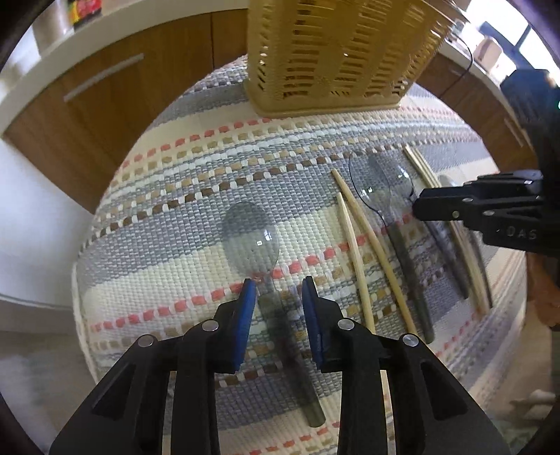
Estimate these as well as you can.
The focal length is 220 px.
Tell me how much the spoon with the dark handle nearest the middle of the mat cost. Can't tell from the photo.
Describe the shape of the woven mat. The mat has a rounded, roughly oval outline.
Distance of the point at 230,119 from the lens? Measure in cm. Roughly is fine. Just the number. 16
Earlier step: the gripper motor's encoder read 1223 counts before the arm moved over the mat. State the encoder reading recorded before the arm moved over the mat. The encoder read 1223 counts.
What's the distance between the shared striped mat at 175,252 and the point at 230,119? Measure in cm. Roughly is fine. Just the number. 12
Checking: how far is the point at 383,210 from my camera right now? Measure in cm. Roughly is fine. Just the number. 16
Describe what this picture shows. Black gripper fingers reach over a striped woven mat holding clear-headed spoons with dark handles and some thin light-coloured sticks, with a yellowish slotted container at the top and another dark gripper at the right.
